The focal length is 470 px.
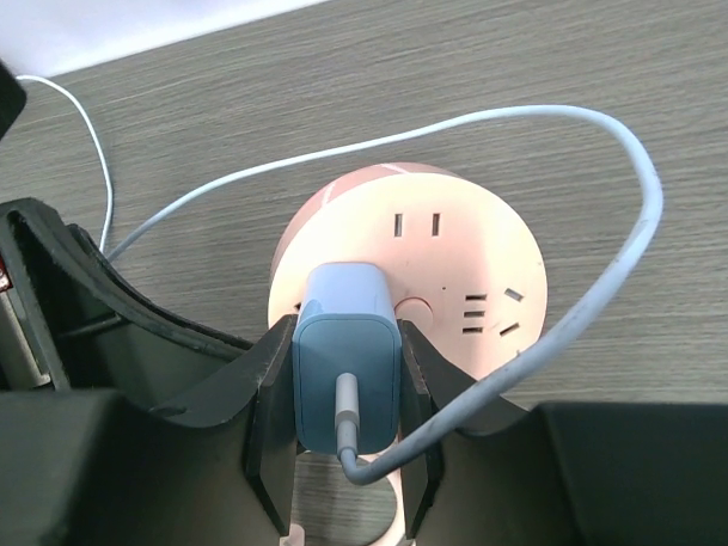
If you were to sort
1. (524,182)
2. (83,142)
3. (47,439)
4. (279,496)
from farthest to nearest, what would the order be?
(83,142) > (524,182) > (279,496) > (47,439)

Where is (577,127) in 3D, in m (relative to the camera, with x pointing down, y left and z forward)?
(-0.076, -0.111, 0.243)

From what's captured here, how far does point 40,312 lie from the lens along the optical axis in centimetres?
11.7

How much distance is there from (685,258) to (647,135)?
0.065 meters

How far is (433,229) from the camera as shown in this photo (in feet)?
0.510

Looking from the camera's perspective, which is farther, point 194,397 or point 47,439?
point 194,397

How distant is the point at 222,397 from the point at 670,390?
0.196 m

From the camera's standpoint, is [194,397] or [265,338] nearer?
[194,397]

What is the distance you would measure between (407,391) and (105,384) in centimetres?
8.9

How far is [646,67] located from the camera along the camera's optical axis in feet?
0.787

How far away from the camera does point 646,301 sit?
0.211 meters

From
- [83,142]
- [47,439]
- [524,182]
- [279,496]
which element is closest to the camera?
[47,439]

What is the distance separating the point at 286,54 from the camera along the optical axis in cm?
31.9

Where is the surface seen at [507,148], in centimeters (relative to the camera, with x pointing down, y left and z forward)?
(-6.7, -7.7, 25.1)

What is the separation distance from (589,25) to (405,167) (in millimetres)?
178

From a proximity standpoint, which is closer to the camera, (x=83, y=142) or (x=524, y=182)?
(x=524, y=182)

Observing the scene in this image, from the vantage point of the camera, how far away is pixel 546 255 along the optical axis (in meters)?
0.230

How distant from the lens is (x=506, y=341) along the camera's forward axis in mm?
165

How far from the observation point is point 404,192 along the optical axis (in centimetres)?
15.2

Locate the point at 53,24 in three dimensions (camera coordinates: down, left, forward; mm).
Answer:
(-196, 245, 363)

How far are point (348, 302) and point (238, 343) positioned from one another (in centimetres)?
5.0

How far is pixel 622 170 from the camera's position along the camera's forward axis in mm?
230

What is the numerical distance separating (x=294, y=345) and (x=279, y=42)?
0.908ft
